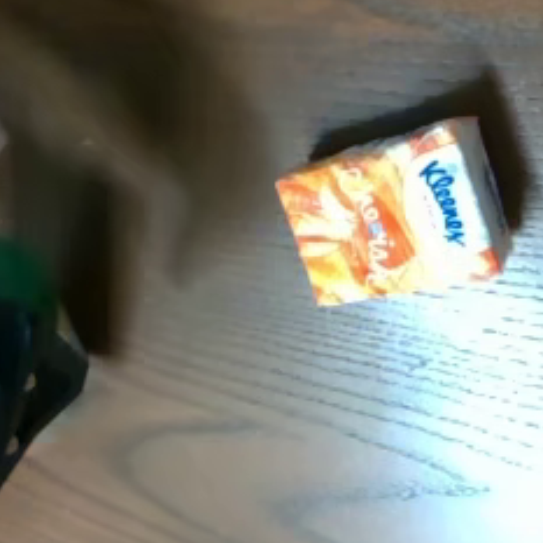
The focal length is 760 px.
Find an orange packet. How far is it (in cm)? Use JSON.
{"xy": [392, 203], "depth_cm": 25.2}
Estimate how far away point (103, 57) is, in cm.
31.9
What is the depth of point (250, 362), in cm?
33.6
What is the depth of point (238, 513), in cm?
36.7
